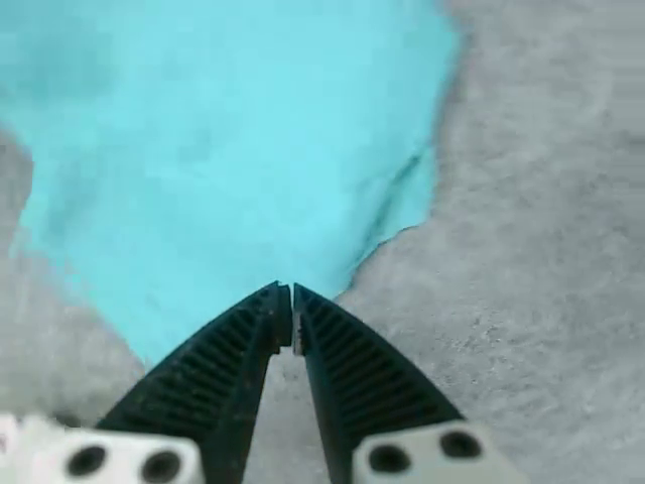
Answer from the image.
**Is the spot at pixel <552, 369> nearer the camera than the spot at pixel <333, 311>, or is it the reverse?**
the spot at pixel <333, 311>

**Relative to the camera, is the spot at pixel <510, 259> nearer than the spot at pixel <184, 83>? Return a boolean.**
false

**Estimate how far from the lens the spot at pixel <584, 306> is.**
around 22.4 cm

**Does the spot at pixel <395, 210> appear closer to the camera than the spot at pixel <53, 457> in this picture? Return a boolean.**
false

